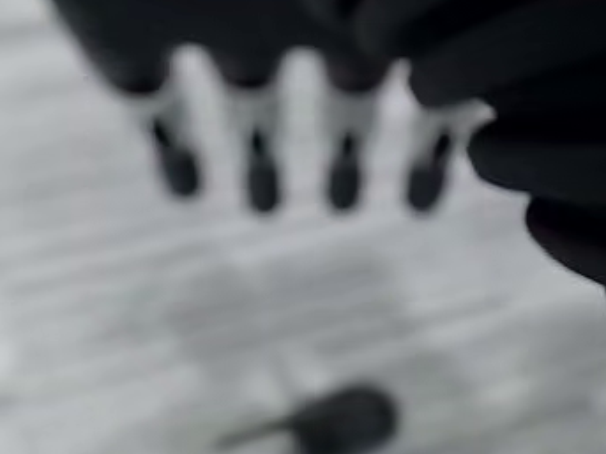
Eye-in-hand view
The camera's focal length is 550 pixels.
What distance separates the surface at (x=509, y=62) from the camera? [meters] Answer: 0.088 meters
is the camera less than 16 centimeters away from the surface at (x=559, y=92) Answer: yep
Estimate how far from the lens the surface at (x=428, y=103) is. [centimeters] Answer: 10.3 centimeters
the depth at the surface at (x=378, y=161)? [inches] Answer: 20.7 inches
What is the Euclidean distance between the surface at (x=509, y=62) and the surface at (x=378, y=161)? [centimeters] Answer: 44.2 centimeters
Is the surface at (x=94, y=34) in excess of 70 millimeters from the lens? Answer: yep
